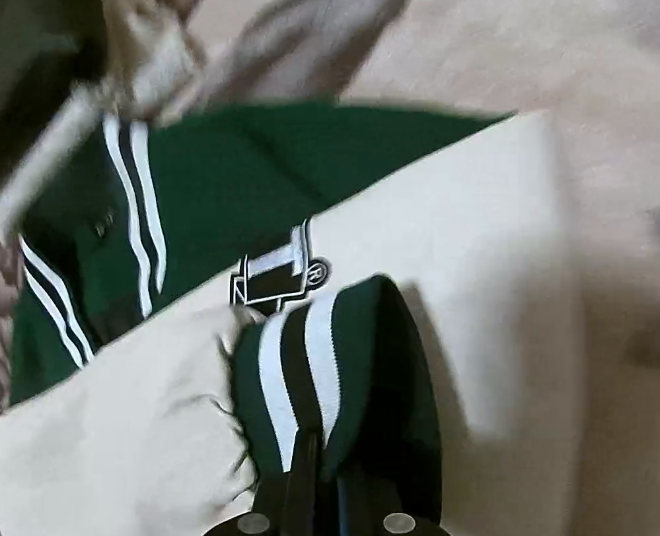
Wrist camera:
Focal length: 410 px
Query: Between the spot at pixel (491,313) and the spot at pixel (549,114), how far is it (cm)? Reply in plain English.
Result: The direct distance between the spot at pixel (549,114) and the spot at pixel (491,313) works out to 7.9 centimeters.
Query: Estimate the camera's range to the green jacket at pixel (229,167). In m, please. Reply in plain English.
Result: The distance from the camera to the green jacket at pixel (229,167) is 0.179 meters.
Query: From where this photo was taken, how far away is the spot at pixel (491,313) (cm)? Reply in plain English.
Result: The depth of the spot at pixel (491,313) is 13.4 centimeters.
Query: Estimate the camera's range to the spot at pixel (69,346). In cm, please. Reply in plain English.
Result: The depth of the spot at pixel (69,346) is 22.3 centimeters.
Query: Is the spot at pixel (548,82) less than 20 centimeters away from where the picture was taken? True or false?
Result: True.
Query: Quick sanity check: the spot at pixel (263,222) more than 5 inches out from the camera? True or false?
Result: True.
